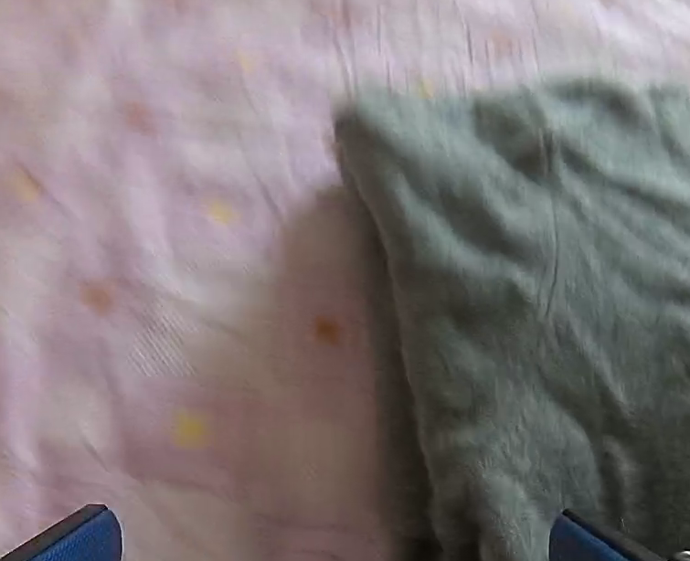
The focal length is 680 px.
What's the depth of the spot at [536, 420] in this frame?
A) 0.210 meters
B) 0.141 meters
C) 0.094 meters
A) 0.210 meters

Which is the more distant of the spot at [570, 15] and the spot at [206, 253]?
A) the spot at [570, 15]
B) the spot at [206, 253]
A) the spot at [570, 15]

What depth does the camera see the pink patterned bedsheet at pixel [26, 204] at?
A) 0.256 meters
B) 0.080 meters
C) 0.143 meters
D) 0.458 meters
A) 0.256 meters

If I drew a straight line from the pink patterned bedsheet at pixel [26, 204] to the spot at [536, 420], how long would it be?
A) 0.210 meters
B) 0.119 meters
A) 0.210 meters

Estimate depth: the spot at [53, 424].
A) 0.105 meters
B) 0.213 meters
B) 0.213 meters

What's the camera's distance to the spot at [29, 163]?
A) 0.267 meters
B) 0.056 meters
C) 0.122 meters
A) 0.267 meters

